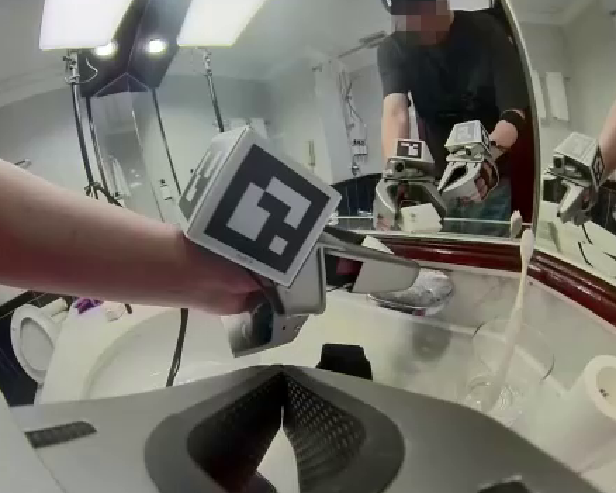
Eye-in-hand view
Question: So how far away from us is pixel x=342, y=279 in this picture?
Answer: 15.3 centimetres.

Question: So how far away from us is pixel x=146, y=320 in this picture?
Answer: 42.4 centimetres.

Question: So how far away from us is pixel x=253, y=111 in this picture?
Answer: 181.8 centimetres.

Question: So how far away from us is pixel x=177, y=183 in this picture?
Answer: 139.2 centimetres.

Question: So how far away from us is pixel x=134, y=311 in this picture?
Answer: 45.9 centimetres.

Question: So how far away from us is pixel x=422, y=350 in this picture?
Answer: 25.6 centimetres.

